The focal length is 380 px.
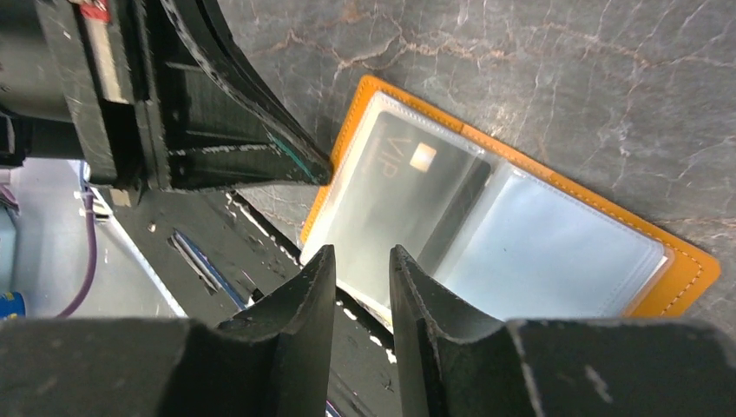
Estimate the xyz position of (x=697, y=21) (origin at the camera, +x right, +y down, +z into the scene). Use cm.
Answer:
(10.8, -6.2, 12.2)

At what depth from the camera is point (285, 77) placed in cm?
23.2

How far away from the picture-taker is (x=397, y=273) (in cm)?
11.4

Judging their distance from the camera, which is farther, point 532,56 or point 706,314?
point 532,56

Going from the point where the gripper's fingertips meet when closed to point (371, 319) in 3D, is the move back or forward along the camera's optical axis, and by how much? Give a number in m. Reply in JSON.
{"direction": "forward", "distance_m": 0.057}

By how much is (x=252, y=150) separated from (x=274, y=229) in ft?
0.247

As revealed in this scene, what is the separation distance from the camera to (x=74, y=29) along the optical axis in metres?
0.119

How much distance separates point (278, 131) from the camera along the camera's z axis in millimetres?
176

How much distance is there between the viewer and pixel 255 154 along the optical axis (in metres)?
0.186

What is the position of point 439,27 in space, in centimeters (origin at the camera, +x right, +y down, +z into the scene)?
(3.4, -8.4, 17.3)

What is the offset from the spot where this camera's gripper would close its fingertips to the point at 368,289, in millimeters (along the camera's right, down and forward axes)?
(3, 23, 38)

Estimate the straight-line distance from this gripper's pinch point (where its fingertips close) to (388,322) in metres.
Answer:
0.065

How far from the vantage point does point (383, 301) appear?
185mm

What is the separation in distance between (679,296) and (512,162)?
73mm

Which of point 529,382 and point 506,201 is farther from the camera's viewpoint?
point 506,201

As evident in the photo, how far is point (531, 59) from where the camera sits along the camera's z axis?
151 millimetres

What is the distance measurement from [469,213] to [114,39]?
0.145 metres

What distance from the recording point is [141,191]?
1.090ft

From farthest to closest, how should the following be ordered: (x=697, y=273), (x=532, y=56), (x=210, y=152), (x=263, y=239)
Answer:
(x=263, y=239) > (x=210, y=152) > (x=532, y=56) > (x=697, y=273)

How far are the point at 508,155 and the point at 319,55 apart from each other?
0.124 meters

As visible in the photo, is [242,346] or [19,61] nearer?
[242,346]

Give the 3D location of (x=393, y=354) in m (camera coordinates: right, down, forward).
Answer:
(0.015, 0.076, 0.198)

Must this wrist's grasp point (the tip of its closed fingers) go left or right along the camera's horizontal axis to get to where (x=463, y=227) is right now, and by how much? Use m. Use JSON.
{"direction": "right", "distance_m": 0.044}

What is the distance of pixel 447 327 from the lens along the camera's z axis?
0.071 m

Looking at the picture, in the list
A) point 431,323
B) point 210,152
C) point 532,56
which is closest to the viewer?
point 431,323

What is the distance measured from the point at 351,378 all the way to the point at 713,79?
0.206m

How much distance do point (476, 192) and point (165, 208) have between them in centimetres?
27.0
